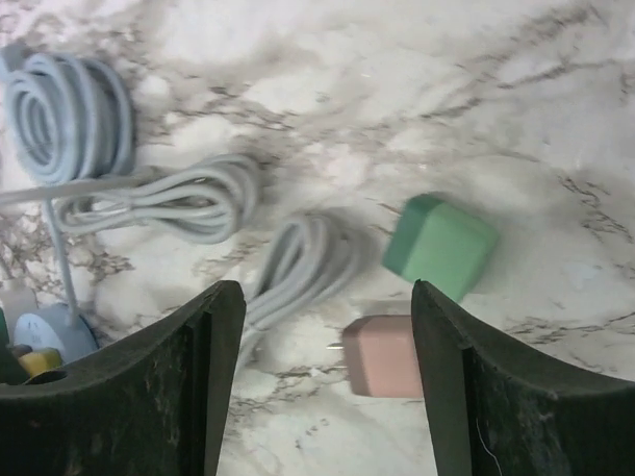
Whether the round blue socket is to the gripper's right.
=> no
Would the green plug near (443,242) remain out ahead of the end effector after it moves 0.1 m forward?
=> no
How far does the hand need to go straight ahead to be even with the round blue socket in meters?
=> 0.128 m more.
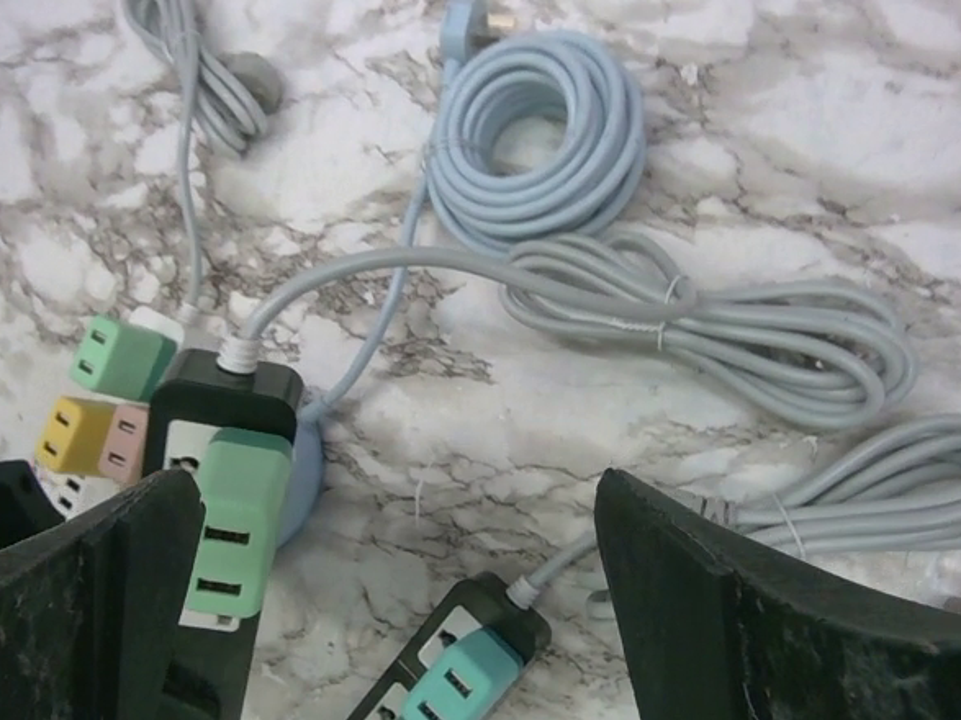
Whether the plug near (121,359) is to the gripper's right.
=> no
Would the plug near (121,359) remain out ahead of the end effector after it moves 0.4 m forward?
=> no
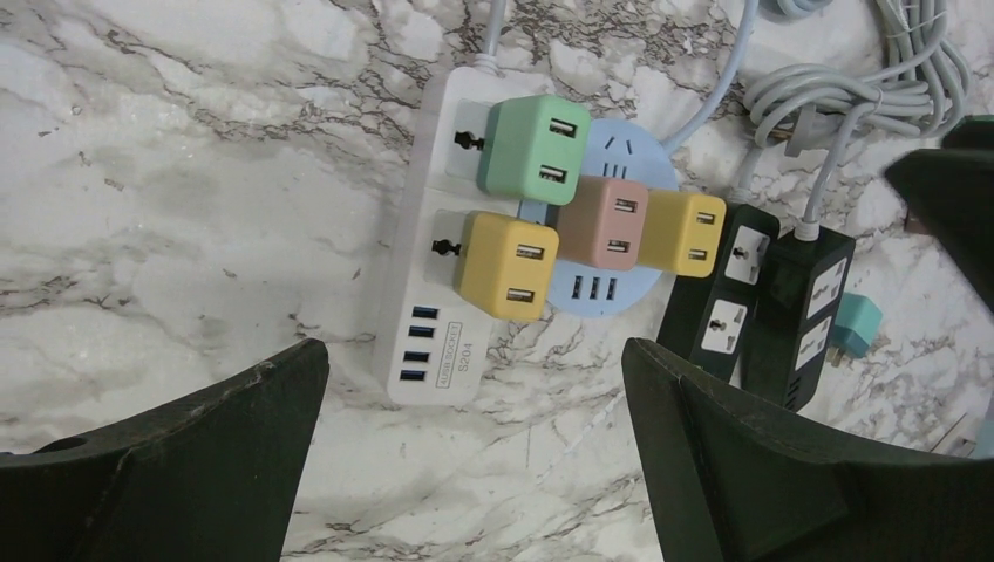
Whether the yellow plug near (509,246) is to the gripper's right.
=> yes
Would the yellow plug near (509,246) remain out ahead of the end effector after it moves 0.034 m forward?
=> yes
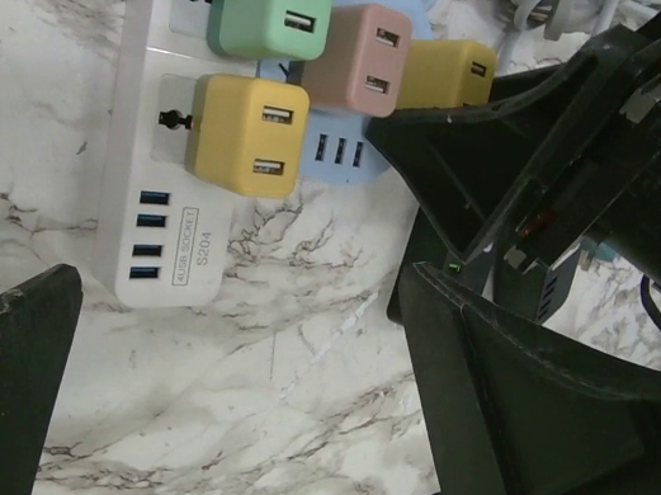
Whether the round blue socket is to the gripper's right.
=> yes
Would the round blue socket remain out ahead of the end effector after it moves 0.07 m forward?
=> yes
